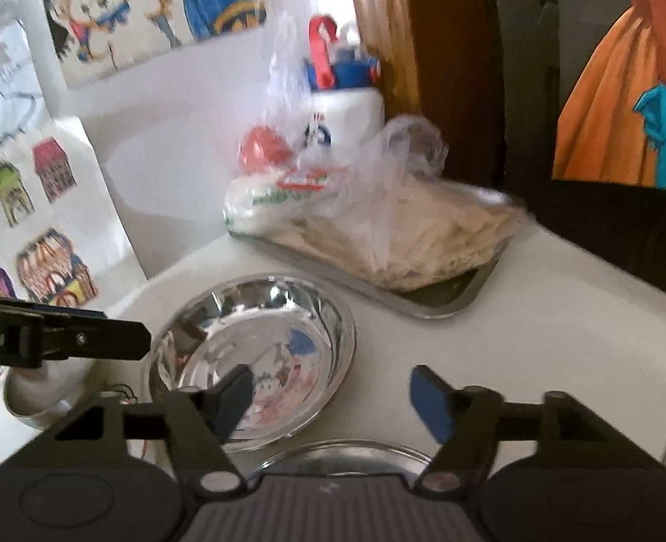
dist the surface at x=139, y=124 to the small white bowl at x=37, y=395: 29 centimeters
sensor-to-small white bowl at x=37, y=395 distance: 23 centimeters
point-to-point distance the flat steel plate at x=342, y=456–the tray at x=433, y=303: 14 centimeters
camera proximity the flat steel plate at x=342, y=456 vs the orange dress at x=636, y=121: The flat steel plate
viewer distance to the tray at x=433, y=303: 29 centimeters
